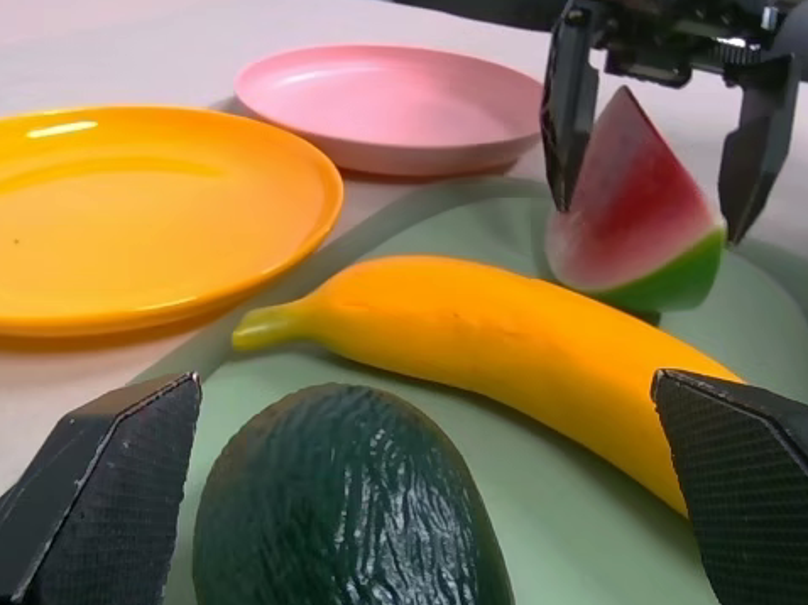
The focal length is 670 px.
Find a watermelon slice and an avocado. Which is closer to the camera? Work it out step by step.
Watermelon slice: pixel (656, 256), depth ≈ 20.7 cm
Avocado: pixel (355, 595), depth ≈ 10.1 cm
Comparison: 10.1 < 20.7
Closer to the camera: avocado
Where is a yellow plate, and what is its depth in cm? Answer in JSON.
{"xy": [81, 222], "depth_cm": 27.5}
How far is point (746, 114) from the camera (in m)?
0.24
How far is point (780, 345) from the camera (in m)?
0.22
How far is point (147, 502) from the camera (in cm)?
8.2
